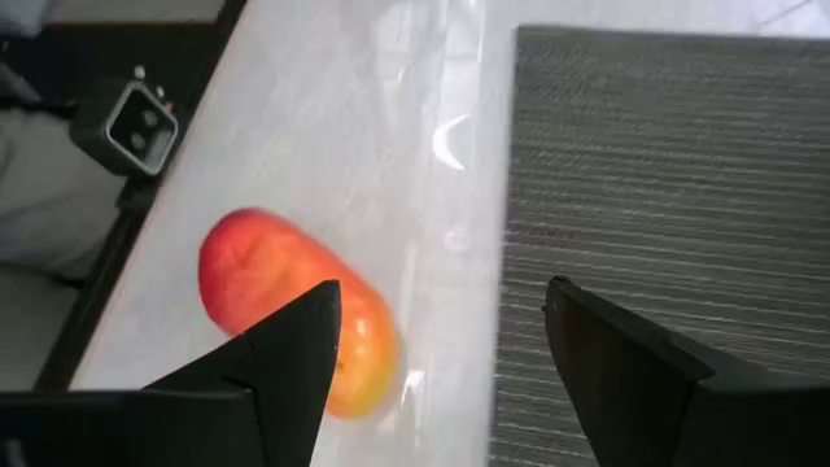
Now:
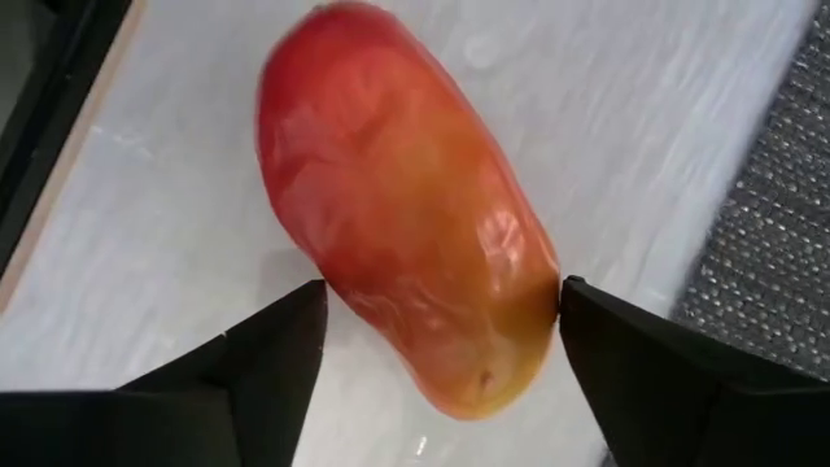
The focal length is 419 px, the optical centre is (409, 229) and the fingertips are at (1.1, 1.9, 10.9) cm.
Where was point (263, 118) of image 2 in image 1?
[199, 268]
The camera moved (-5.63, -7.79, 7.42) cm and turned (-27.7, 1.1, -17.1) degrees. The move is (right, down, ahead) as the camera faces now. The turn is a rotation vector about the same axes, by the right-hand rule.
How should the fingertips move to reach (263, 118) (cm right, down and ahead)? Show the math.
In image 1: (199, 268)
Lens distortion: small
With the camera's turn undone = (199, 268) rotated by (27.7, -1.1, 17.1) degrees = (194, -18)
Disparity in y = -18 - 118 = -136 px
Pixels from centre = -18 - 229 = -247 px
Depth = (focal length * move down - pixels from centre * move ahead) / disparity = (419 * (-7.79) - (-247) * 7.42) / (-136) = (-3264.01 - (-1832.74)) / (-136) = -1431.27 / (-136) = 10.5 cm
Right of the camera = (x - centre x) * depth / focal length = (263 - 409) * 10.5 / 419 = -3.7 cm
Down from the camera = (y - centre y) * depth / focal length = (118 - 229) * 10.5 / 419 = -2.8 cm
Offset = (right, down, depth) - fingertips = (-3.7, -2.8, 10.5) - (1.1, 1.9, 10.9) = (-4.8, -4.7, -0.4) cm
Would closing now pinch that exact spot? no
